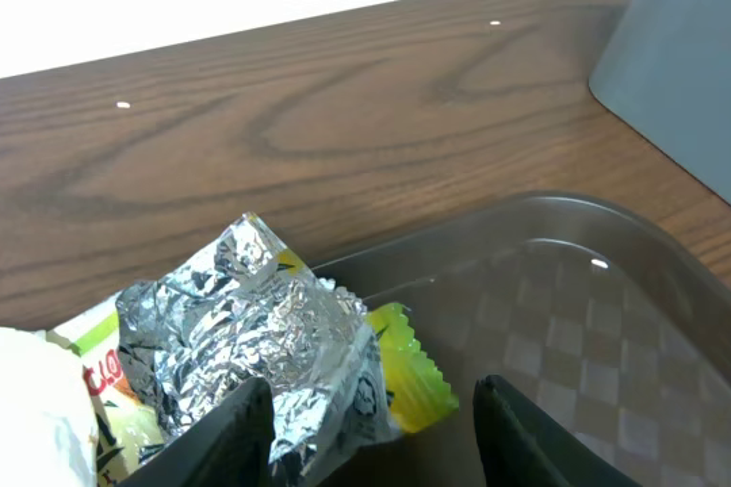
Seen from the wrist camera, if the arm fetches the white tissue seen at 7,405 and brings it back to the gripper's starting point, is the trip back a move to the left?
no
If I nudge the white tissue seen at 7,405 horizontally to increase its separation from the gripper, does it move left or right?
left
